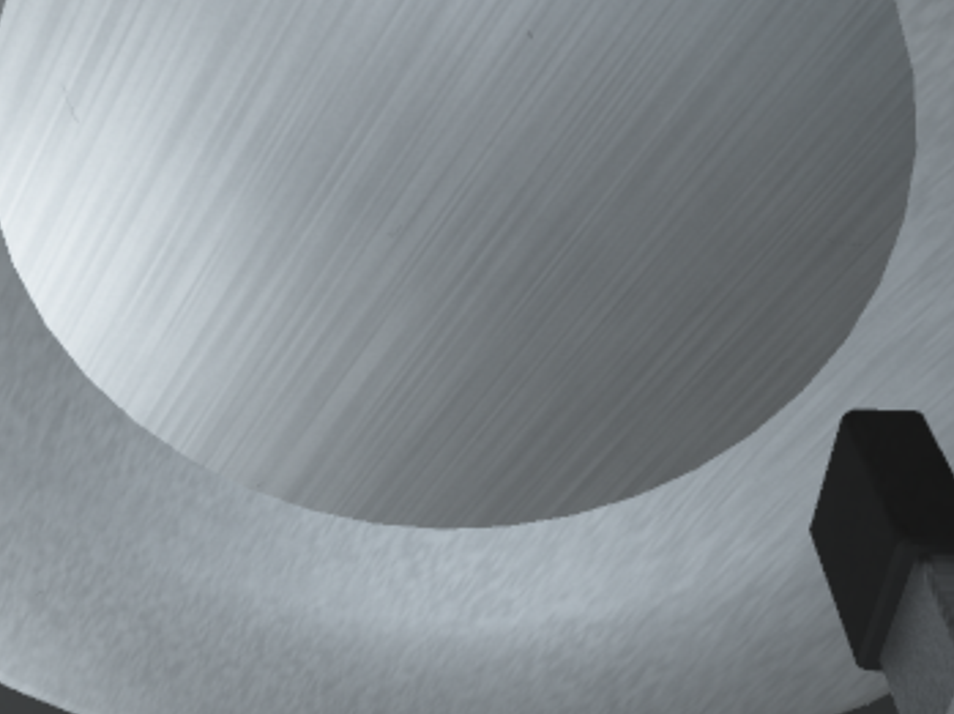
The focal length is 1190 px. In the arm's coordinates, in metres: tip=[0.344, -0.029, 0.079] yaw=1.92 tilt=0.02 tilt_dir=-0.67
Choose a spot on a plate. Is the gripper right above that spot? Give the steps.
Plate: pixel (446, 110)
Spot straight below the gripper: (357, 152)
Gap right in the picture ≈ 0.014 m
Gap up in the picture ≈ 0.008 m
Picture right, in the arm's axes = (cos(yaw), sin(yaw)) = (cos(1.92), sin(1.92)) = (-0.342, 0.940)
Picture up, in the arm's axes = (-sin(yaw), cos(yaw)) = (-0.940, -0.342)
Move = gap right × picture right + gap up × picture up = 0.014 × (-0.342, 0.940) + 0.008 × (-0.940, -0.342) = (-0.012, 0.010) m
New position = tip + move = (0.344, -0.029) + (-0.012, 0.010) = (0.332, -0.019) m
Distance to move = √((-0.012)² + 0.010²) = 0.016 m
Lined up (within 0.02 m)? 0.016 < 0.02, so yes
